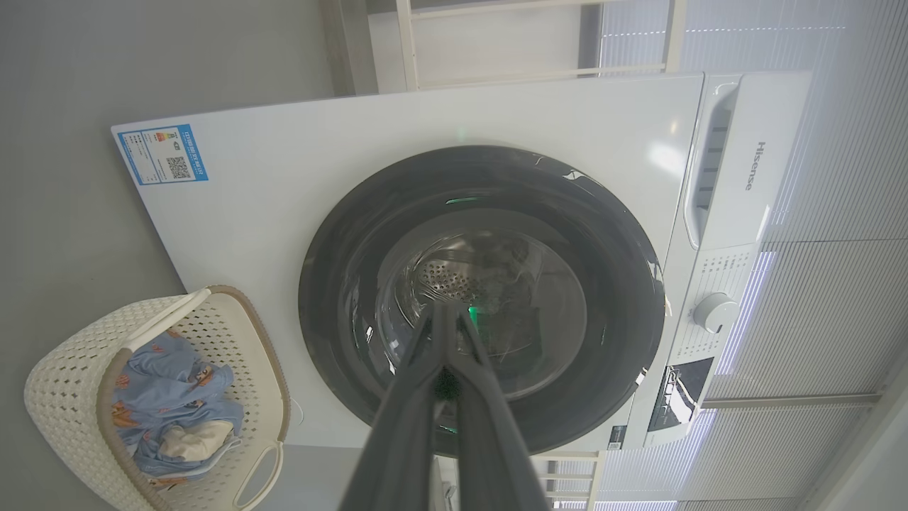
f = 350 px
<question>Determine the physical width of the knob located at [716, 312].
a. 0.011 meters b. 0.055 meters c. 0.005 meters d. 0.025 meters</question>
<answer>b</answer>
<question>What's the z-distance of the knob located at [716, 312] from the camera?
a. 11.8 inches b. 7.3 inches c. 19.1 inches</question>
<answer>c</answer>
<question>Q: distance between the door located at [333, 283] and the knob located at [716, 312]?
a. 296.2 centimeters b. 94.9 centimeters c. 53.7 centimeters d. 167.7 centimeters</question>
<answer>c</answer>
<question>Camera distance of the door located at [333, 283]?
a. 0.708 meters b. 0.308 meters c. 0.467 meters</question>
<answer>c</answer>
